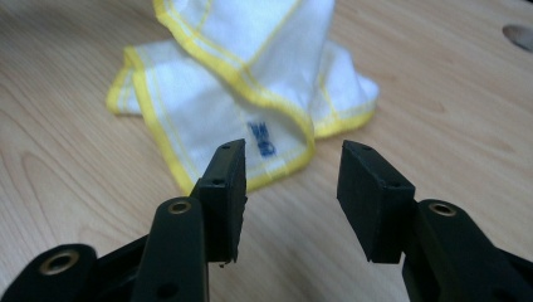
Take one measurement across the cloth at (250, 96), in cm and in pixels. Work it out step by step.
Physical size ≈ 16.9 cm
Opposite edges: (108, 96), (376, 96)
Apparent size = 376 - 108 = 268 px
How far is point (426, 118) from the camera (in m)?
0.20
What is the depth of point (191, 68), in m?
0.14
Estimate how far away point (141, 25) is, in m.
0.22
